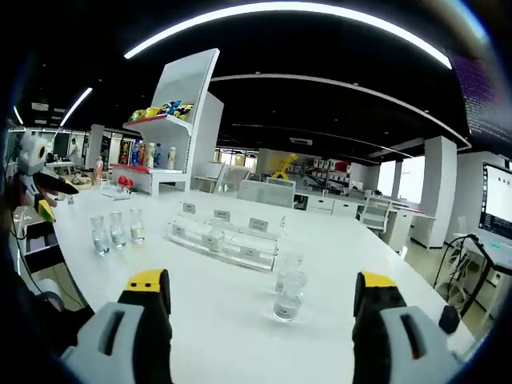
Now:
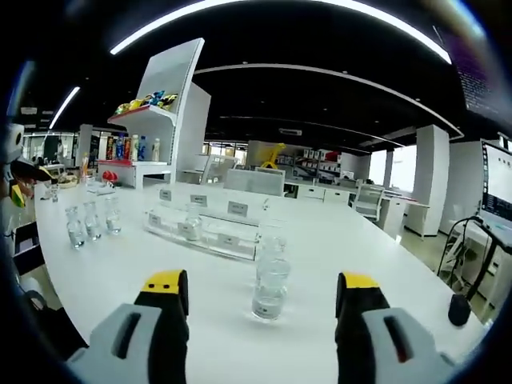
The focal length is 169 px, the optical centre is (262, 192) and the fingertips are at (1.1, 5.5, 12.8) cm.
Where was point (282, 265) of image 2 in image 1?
[301, 276]
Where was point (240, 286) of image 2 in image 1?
[260, 291]
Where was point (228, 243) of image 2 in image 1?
[249, 255]
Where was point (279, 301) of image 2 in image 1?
[296, 304]
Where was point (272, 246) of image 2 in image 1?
[292, 260]
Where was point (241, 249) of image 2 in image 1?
[261, 260]
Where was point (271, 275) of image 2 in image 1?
[292, 284]
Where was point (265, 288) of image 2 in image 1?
[286, 294]
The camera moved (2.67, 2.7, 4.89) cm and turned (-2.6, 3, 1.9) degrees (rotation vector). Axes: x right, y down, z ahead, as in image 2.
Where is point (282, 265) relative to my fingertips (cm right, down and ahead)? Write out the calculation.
Same point in image 1: (301, 276)
Lens distortion: too large to triangulate
Depth by eye ≈ 19.4 cm
Right of the camera ≈ 2.4 cm
Down from the camera ≈ 9.0 cm
From the fingertips = (right, down, depth) - fingertips = (2.4, 9.0, 19.4) - (1.1, 5.5, 12.8) = (1.3, 3.5, 6.6) cm
Between the fingers? no
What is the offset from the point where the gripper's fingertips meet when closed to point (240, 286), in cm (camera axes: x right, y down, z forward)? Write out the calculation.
Same point in image 1: (260, 291)
Lens distortion: too large to triangulate
Depth by eye ≈ 26.1 cm
Right of the camera ≈ -3.9 cm
Down from the camera ≈ 16.2 cm
From the fingertips = (right, down, depth) - fingertips = (-3.9, 16.2, 26.1) - (1.1, 5.5, 12.8) = (-5.0, 10.7, 13.3) cm
Between the fingers? no
